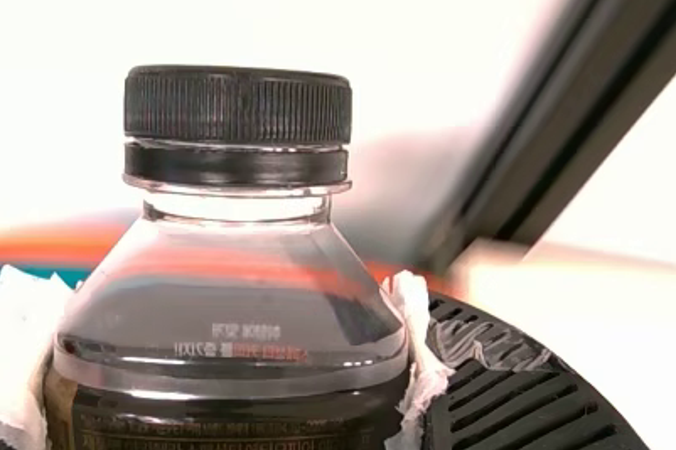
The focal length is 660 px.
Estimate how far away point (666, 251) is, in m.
0.41
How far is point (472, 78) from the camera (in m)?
0.34
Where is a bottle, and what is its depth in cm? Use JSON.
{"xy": [225, 383], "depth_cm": 8.8}
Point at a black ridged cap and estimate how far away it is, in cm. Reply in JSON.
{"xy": [172, 103], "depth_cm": 9.7}
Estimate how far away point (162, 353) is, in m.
0.09
